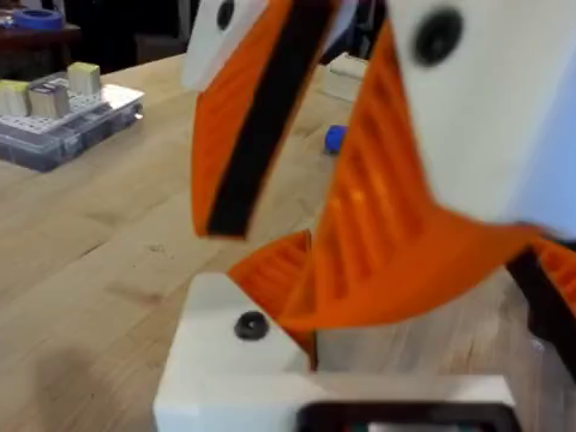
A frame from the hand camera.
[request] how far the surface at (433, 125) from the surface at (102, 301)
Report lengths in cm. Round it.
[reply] Around 35 cm.
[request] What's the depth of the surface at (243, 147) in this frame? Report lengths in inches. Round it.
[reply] Looks like 4 in.
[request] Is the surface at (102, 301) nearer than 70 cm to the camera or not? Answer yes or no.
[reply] yes
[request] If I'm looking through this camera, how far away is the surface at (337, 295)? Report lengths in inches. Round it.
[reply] About 3 in.
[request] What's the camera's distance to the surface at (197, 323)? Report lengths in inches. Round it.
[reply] The camera is 4 in from the surface at (197, 323).
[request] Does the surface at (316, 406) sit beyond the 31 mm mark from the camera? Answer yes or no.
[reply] yes
